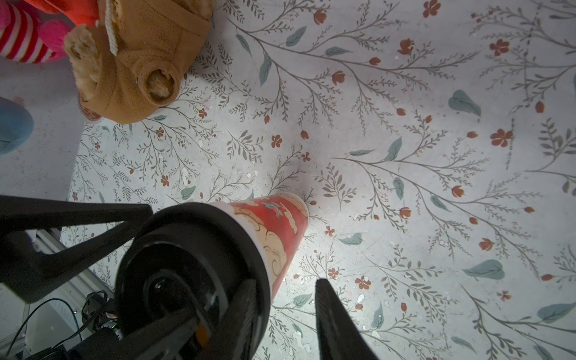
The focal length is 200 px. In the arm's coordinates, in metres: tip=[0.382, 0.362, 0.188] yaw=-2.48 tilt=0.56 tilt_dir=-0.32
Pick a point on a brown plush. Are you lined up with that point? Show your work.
Brown plush: at (127, 84)
Where the gripper would land: (330, 218)
Gap right in the picture ≈ -0.252 m
Gap up in the picture ≈ 0.158 m
Picture right, in the arm's axes = (cos(yaw), sin(yaw)) = (cos(-2.48), sin(-2.48)) = (-0.789, -0.614)
Picture up, in the arm's axes = (-sin(yaw), cos(yaw)) = (0.614, -0.789)
Move = gap right × picture right + gap up × picture up = -0.252 × (-0.789, -0.614) + 0.158 × (0.614, -0.789) = (0.296, 0.030) m
New position = tip + move = (0.382, 0.362) + (0.296, 0.030) = (0.678, 0.392) m
Distance to move = √(0.296² + 0.030²) = 0.298 m
Lined up (within 0.02 m)? 0.298 ≥ 0.02, so no
